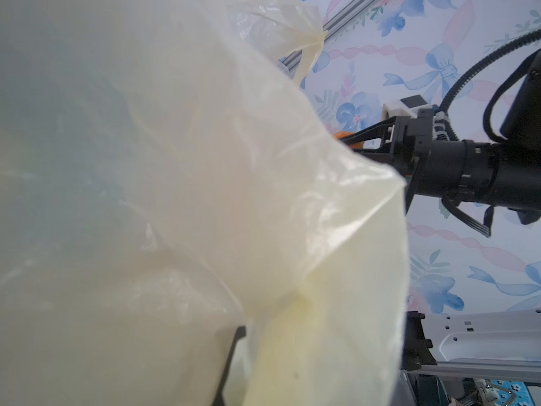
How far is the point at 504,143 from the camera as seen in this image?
23.4cm

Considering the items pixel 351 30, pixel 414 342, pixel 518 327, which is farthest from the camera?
pixel 351 30

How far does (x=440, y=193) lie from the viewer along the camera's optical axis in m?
0.257

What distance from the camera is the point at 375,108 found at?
746mm

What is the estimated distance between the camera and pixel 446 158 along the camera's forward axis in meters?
0.242

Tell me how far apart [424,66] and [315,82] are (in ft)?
1.014

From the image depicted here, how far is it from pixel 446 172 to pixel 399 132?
0.190ft

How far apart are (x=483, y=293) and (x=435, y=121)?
62.0 centimetres

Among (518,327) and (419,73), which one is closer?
(518,327)

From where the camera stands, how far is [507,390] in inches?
36.38

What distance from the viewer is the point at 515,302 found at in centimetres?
63.1

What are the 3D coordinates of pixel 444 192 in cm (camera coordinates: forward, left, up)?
(25.3, -18.0, 1.0)

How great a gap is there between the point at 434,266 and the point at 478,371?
26.2 cm

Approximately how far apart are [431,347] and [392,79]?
2.159ft

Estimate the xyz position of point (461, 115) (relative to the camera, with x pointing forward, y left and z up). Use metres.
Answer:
(0.647, -0.498, 0.214)

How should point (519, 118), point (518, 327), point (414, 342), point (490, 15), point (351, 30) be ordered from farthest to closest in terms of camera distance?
point (351, 30), point (490, 15), point (414, 342), point (518, 327), point (519, 118)

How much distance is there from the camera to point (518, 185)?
22.6 centimetres

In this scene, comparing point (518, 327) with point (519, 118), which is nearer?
point (519, 118)

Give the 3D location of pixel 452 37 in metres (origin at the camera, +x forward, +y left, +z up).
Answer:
(0.642, -0.467, 0.400)

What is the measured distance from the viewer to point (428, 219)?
70.1 cm

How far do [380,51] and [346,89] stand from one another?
124mm

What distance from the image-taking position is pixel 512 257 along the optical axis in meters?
0.623
